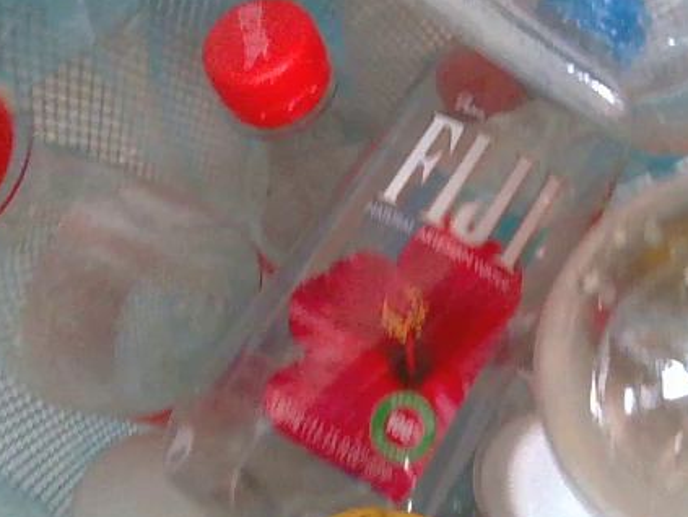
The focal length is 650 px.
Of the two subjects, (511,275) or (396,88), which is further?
(396,88)

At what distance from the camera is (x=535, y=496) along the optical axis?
12.4 cm

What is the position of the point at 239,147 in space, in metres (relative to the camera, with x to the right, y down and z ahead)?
(-0.028, -0.030, 0.176)

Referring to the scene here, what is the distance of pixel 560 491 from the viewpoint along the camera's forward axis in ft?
0.407

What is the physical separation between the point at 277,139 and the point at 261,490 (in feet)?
0.297

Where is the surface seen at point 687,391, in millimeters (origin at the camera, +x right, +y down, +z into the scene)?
(56, 22, 101)

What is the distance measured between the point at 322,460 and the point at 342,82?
0.102 metres

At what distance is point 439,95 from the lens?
0.154 meters

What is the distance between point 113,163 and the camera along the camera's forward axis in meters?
0.168

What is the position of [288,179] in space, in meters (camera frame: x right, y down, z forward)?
(-0.014, -0.020, 0.171)

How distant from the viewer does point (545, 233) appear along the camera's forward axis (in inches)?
5.43

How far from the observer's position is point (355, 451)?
0.378 feet

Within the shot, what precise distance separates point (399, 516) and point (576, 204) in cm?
8.5

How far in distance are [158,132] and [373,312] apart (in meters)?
0.086

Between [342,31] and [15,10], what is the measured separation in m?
0.074

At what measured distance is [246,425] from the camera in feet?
0.404

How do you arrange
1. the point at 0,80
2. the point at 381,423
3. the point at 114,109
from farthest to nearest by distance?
the point at 114,109
the point at 0,80
the point at 381,423

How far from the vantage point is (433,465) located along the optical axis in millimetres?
117

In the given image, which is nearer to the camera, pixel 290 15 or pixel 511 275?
pixel 511 275

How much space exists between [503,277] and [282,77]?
70mm

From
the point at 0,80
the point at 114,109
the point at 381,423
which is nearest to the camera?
the point at 381,423

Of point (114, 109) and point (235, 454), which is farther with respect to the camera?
point (114, 109)

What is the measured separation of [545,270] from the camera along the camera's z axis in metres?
0.135
